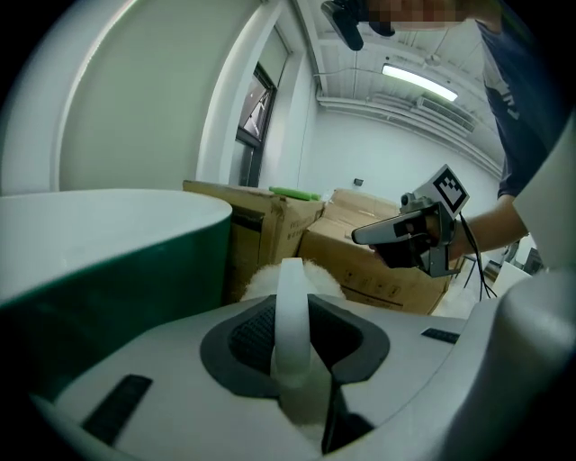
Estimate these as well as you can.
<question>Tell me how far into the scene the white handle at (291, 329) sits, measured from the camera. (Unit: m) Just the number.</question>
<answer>0.08</answer>
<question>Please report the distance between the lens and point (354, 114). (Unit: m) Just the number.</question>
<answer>2.12</answer>
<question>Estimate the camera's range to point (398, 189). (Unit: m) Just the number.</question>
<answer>2.28</answer>
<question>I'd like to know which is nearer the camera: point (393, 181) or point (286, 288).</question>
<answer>point (286, 288)</answer>
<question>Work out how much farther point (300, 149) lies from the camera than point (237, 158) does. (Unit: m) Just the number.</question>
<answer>0.56</answer>
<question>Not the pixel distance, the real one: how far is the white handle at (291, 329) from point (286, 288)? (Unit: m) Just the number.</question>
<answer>0.03</answer>
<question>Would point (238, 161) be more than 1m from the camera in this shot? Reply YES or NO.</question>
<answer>YES.</answer>
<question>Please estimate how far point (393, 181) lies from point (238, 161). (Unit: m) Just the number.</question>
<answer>2.82</answer>
